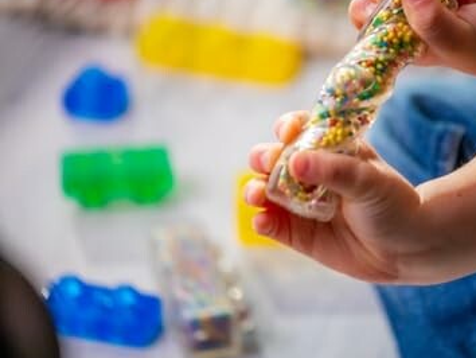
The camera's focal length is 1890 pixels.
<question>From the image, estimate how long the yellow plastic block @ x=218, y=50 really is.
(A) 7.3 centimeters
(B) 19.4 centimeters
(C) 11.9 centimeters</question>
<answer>C</answer>
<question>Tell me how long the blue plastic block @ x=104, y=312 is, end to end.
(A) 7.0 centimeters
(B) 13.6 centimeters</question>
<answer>A</answer>
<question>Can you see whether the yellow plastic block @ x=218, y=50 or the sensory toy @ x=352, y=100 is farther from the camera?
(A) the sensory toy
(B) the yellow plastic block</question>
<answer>B</answer>
